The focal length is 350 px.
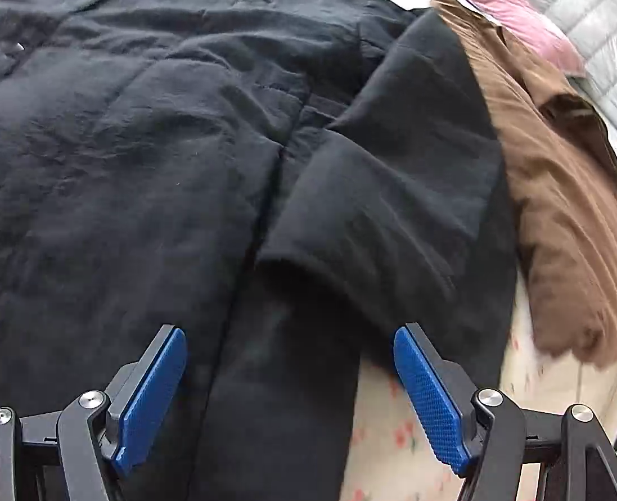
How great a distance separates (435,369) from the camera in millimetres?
88

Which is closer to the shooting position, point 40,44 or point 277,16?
point 40,44

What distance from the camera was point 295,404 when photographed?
15.0 cm

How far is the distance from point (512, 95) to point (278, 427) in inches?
18.07

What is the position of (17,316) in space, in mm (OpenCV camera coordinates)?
(-123, 30, 108)

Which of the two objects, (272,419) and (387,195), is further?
(387,195)

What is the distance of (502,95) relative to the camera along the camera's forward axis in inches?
14.20

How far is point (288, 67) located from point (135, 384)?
22.7 cm

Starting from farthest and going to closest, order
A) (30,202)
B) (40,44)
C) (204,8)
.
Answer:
(204,8)
(40,44)
(30,202)

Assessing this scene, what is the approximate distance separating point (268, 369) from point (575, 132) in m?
0.54

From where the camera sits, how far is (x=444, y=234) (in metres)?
0.20

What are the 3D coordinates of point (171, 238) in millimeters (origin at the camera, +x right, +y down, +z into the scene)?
(-64, -6, 156)

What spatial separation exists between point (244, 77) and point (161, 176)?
0.338 ft

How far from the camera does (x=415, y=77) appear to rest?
0.774 ft

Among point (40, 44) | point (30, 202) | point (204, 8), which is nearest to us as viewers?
point (30, 202)

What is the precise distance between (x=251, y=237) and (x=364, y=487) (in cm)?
14.9

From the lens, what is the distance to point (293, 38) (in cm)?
24.0

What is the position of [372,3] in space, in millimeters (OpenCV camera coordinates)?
(74, -272, 310)

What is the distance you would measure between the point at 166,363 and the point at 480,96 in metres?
0.32

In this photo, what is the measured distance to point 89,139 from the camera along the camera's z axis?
15.0 centimetres

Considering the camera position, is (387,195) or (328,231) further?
(387,195)

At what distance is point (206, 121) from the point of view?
0.19 metres

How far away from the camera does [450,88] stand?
0.820 feet
